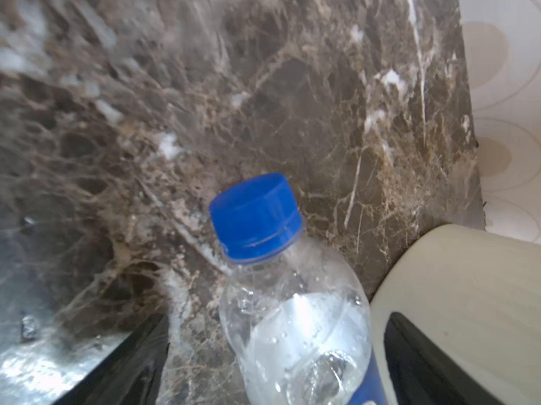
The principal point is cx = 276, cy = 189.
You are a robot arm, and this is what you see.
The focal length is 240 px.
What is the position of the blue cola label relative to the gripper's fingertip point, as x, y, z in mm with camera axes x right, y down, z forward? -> (35, 17, -7)
